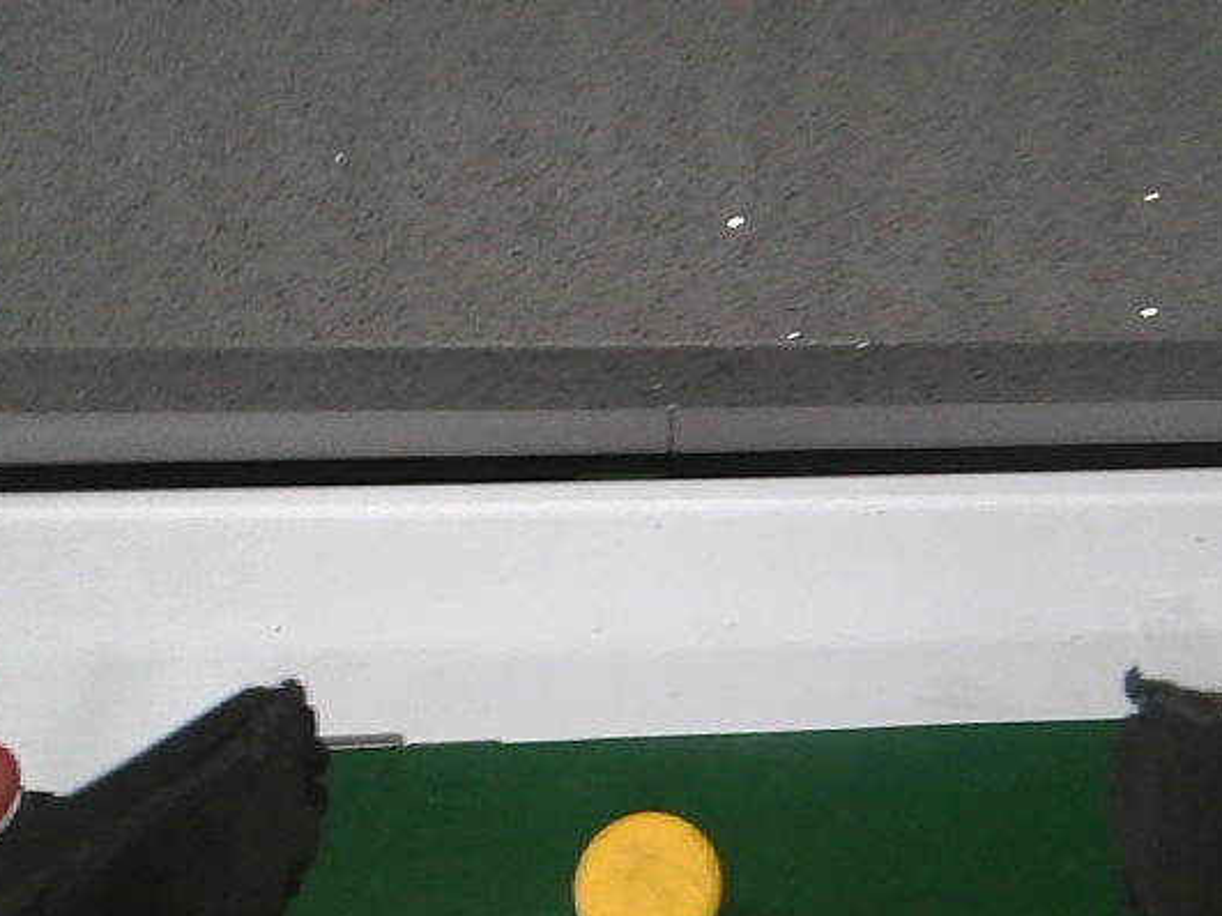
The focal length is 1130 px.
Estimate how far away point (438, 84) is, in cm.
57.6
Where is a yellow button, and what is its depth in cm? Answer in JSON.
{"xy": [645, 887], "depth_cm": 29.8}
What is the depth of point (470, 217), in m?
0.517
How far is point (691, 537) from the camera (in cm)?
52.8
